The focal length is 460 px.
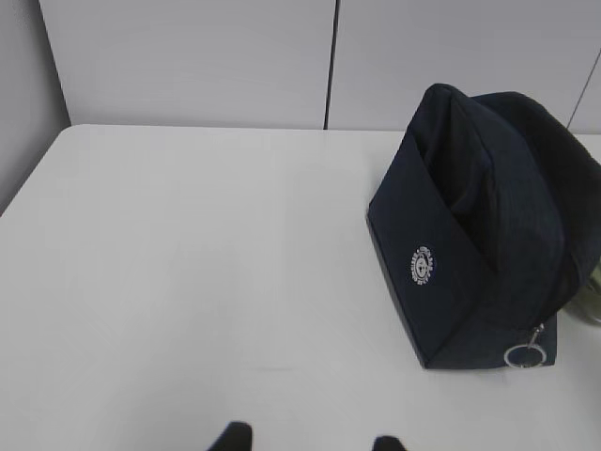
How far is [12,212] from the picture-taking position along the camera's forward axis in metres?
0.469

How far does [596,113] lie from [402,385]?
564 mm

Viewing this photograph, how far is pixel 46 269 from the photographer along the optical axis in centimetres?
42.3

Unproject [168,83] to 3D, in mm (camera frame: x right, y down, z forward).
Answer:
(-172, -166, 607)

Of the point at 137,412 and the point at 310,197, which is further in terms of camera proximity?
the point at 310,197

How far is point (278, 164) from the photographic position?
1.874 feet

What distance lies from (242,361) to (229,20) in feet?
1.312

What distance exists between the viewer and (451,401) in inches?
14.19

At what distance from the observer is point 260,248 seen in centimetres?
46.3

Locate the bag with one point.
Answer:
(470, 254)

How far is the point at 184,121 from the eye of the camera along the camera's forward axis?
2.122 feet

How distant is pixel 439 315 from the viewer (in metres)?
0.366

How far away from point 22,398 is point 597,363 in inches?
18.00

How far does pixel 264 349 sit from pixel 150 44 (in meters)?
0.403

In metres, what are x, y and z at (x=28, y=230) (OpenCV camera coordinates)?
(-0.265, 0.020, 0.455)

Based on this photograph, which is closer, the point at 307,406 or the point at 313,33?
the point at 307,406

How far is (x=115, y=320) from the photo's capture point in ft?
1.270
